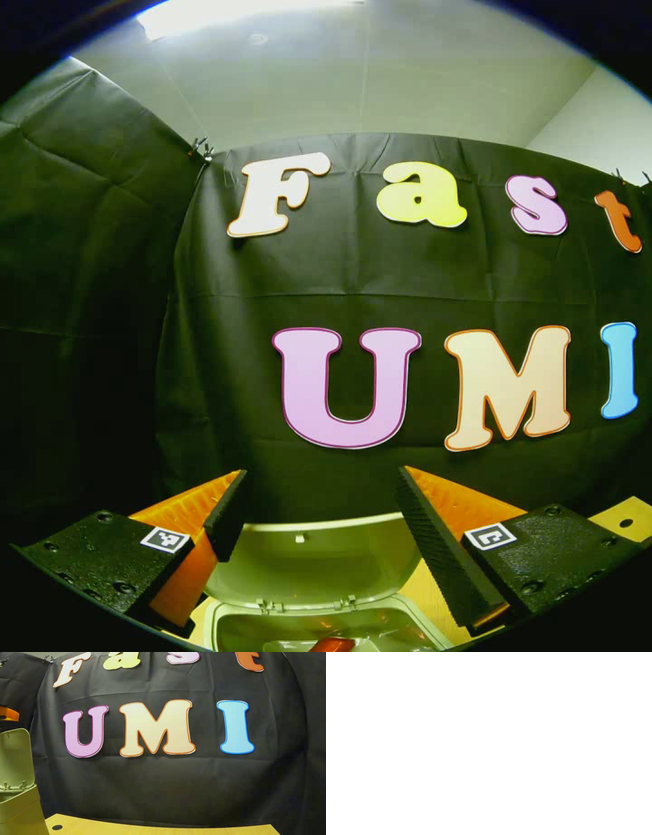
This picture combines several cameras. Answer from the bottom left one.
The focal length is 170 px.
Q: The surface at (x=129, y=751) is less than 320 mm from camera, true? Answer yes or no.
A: No.
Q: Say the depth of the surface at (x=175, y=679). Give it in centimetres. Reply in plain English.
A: From the viewpoint of this photo, the surface at (x=175, y=679) is 82.9 cm away.
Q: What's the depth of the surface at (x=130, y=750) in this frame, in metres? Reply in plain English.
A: The range from the camera to the surface at (x=130, y=750) is 0.787 m.
